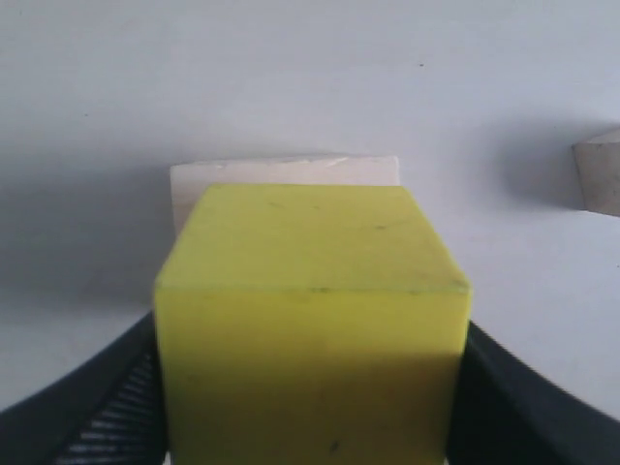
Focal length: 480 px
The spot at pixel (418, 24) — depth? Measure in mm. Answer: 242mm
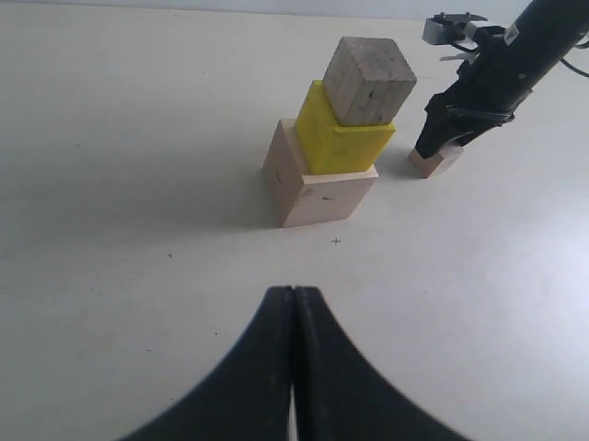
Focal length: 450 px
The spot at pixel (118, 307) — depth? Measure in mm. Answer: 377mm
